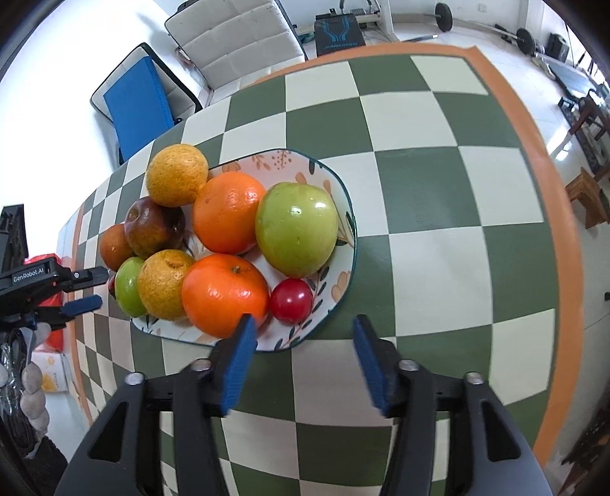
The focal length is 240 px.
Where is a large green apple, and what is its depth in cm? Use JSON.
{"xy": [297, 219], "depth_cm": 13.1}
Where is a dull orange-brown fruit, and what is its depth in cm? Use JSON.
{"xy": [176, 174], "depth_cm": 15.9}
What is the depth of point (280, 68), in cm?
65.4
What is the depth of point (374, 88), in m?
0.193
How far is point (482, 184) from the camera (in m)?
0.148
